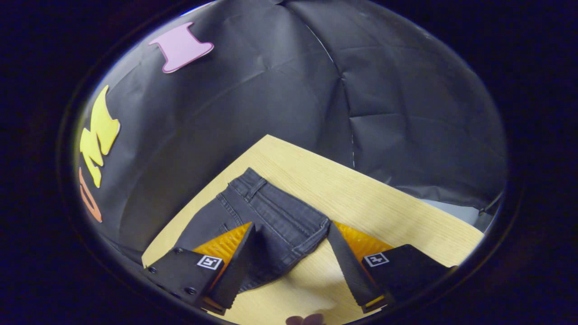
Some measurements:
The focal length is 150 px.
point 180,196 or point 353,112 in front ... Point 180,196.
point 186,131 camera range ... 32 cm.
point 402,158 camera distance ... 61 cm.
estimated depth of point 279,199 ... 19 cm.
sensor-to-point 263,220 distance ... 17 cm.
point-to-point distance point 279,199–point 220,244 ... 11 cm.
